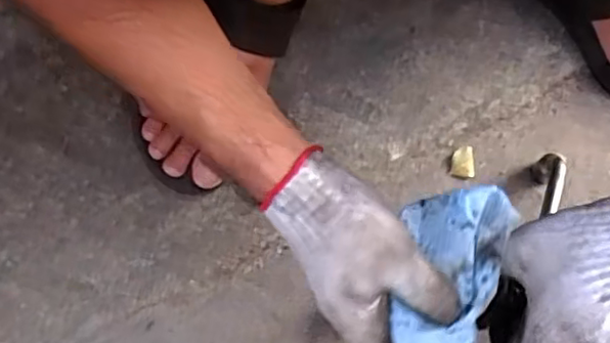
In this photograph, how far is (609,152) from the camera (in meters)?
0.62

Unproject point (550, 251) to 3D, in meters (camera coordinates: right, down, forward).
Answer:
(0.129, 0.042, 0.335)

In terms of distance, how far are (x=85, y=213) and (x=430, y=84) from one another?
1.091 feet

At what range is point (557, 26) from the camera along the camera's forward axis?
0.65 m

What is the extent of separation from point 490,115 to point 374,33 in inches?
5.39

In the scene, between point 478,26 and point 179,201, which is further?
point 478,26

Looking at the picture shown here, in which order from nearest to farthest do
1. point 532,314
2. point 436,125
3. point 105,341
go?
point 532,314, point 105,341, point 436,125

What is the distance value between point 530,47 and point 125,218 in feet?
1.36

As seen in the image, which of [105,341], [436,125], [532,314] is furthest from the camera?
[436,125]

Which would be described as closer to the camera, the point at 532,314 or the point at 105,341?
the point at 532,314

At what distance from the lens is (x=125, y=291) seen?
559 millimetres

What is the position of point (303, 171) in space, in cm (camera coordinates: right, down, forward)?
(0.0, 0.1, 34.4)

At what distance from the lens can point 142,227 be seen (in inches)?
22.23

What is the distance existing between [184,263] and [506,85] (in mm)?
348

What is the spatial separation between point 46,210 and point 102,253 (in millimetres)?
59

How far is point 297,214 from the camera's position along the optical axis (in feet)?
1.13

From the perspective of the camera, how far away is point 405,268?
12.97 inches

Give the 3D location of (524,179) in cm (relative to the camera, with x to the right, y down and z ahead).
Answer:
(20.8, 0.9, 60.9)

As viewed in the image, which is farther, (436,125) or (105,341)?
(436,125)

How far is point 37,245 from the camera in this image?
55.1cm

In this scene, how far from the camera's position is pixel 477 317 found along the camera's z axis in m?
0.35

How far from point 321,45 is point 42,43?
24.6 cm

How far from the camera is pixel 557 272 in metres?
0.33
